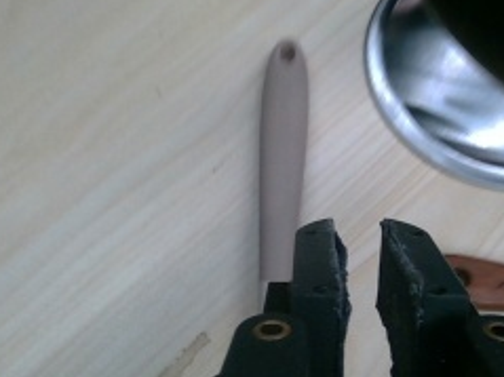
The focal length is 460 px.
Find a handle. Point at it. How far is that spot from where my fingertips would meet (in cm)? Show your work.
Where the fingertips would meet: at (357, 260), depth ≈ 11.4 cm
Handle: at (285, 89), depth ≈ 22.4 cm
Forward = object depth - fingertip depth = 22.4 - 11.4 = 11.0 cm
Right of the fingertips ≈ -2.6 cm
Down from the fingertips ≈ -7.6 cm
Distance = √(forward² + right² + down²) = √(11.0² + (-2.6)² + (-7.6)²) = 13.6 cm
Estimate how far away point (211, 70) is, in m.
0.232
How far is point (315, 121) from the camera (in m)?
0.228
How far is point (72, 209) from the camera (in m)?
0.212
